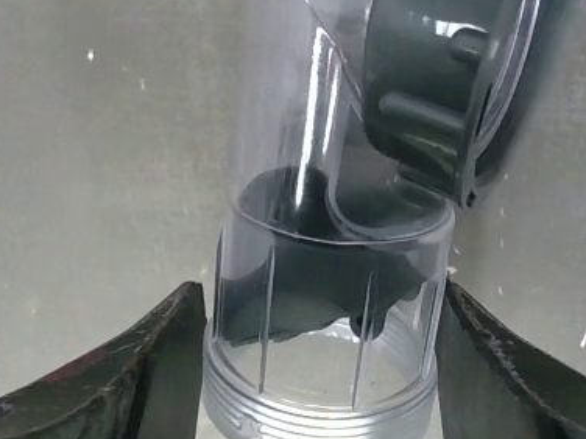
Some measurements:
Q: depth of the spot at pixel (x=353, y=369)
(Unit: inches) Return JSON.
A: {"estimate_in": 5.0}
Q: depth of the spot at pixel (x=248, y=24)
(Unit: inches) Return JSON.
A: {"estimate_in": 6.0}
Q: depth of the spot at pixel (x=309, y=257)
(Unit: inches) Return JSON.
A: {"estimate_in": 4.9}
Q: depth of the spot at pixel (x=22, y=125)
(Unit: inches) Return JSON.
A: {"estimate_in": 7.2}
Q: depth of the spot at pixel (x=513, y=105)
(Unit: inches) Return JSON.
A: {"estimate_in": 5.6}
